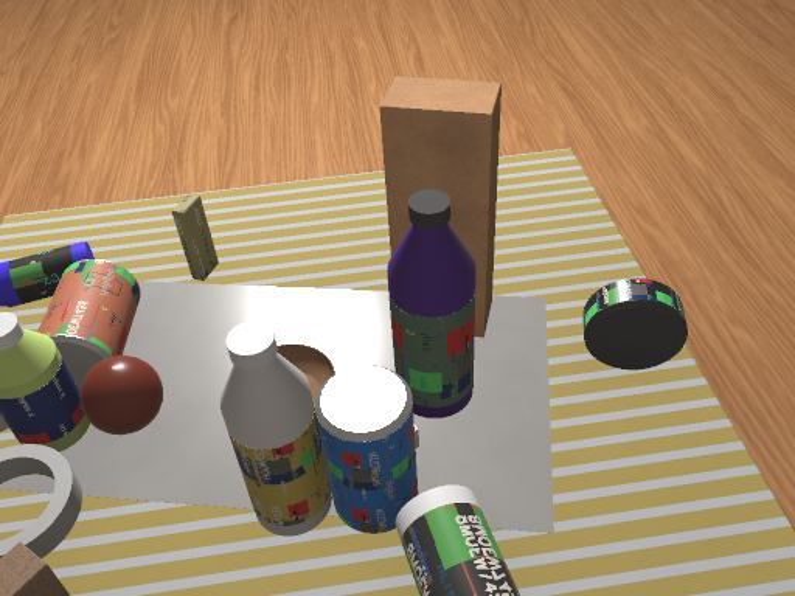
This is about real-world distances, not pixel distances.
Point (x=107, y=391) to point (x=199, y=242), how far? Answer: 21.3 centimeters
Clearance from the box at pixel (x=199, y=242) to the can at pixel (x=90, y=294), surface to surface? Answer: 6.0 centimeters
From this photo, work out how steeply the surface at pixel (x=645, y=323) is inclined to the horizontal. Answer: 90°
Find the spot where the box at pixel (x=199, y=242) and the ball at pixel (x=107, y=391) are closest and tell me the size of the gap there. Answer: 15.1 centimeters
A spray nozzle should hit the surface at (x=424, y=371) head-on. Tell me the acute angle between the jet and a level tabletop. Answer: 0°
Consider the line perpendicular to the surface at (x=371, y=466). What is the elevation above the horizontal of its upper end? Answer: 0°
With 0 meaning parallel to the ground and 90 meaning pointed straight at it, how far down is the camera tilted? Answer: 42°
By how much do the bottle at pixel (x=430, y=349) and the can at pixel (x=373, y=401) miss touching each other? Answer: 5.4 centimeters
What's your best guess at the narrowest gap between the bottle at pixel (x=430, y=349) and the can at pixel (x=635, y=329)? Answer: 9.8 centimeters
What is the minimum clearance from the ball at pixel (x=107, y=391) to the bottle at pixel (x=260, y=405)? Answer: 11.0 centimeters
